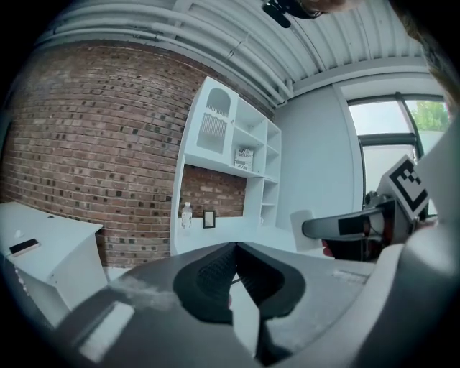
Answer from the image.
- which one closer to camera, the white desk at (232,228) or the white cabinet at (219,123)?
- The white cabinet
